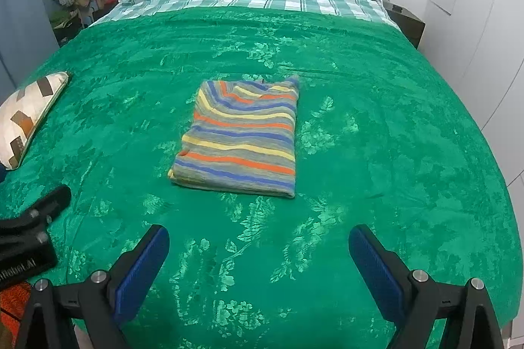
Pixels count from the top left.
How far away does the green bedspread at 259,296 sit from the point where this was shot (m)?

0.260

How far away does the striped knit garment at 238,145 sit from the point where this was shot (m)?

0.385

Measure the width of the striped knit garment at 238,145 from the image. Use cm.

18.5

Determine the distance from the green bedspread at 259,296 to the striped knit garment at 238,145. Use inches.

9.3

